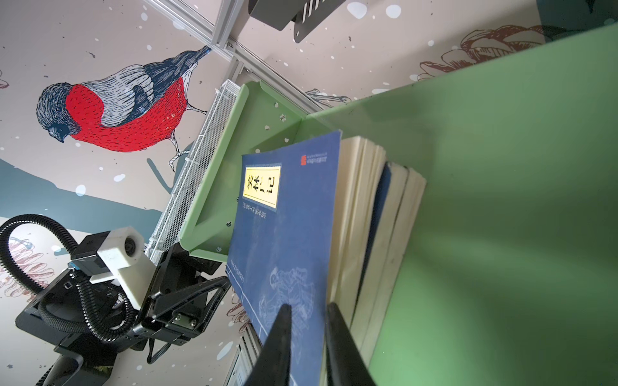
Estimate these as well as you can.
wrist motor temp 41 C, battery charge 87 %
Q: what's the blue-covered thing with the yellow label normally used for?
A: It's normally used for reading.
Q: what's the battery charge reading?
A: 87 %
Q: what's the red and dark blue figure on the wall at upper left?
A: A picture of a bird
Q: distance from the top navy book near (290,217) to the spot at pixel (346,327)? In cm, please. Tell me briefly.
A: ~7.4 centimetres
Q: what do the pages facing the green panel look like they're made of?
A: Paper
